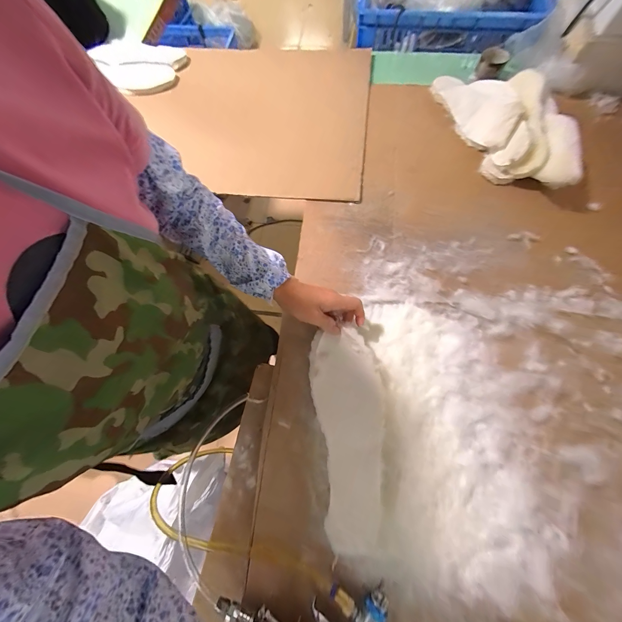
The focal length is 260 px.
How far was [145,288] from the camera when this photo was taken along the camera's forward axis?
8.43 inches

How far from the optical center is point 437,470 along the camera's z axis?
360mm

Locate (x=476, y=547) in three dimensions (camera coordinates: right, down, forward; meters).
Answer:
(0.211, 0.302, 0.334)

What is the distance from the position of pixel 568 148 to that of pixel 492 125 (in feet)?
0.478

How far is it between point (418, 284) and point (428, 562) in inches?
15.75

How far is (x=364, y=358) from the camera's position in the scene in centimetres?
38.4

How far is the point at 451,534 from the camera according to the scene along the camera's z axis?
33.9 cm

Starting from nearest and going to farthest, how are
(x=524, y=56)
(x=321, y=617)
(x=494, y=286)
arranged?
1. (x=321, y=617)
2. (x=494, y=286)
3. (x=524, y=56)

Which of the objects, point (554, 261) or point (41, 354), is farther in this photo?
point (554, 261)

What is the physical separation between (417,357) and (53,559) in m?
0.464

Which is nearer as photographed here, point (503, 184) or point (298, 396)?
point (298, 396)

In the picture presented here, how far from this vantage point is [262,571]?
1.148ft

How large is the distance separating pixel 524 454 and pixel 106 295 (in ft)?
1.641

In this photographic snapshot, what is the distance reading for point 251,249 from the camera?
0.360 metres

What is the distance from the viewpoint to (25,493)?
0.588 feet

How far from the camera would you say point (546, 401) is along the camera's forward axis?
13.96 inches

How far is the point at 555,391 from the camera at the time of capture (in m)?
0.353

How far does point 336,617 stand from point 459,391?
0.325 metres

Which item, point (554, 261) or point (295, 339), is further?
point (554, 261)

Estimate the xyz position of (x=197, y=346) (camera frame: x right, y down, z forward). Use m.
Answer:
(-0.144, 0.044, 0.333)

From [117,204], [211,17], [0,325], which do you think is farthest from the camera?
[211,17]

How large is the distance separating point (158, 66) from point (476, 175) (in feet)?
2.791

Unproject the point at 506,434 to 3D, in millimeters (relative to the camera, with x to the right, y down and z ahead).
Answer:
(269, 170, 361)
